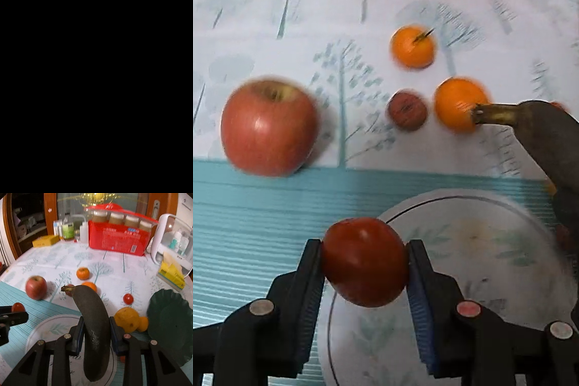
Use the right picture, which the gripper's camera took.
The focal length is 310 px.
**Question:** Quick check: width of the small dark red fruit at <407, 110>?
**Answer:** 30 mm

